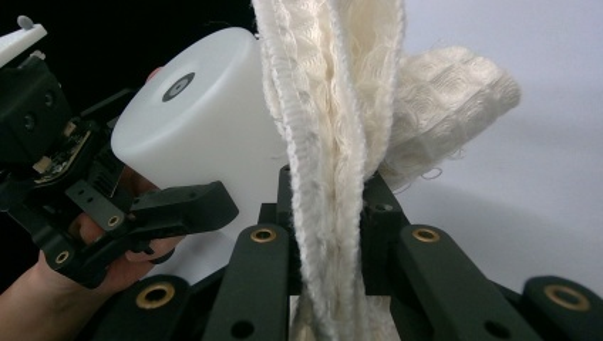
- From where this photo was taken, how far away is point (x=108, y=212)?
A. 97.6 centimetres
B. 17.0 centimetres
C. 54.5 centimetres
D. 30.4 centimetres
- B.
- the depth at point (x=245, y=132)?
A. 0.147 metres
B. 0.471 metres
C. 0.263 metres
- A.
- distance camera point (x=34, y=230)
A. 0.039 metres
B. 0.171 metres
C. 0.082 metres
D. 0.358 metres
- B.
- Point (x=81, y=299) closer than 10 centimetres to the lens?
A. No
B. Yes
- A.
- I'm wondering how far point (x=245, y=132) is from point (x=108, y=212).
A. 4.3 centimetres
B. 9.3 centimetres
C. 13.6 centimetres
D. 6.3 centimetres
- B.
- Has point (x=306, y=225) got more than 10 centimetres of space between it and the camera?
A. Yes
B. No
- B.
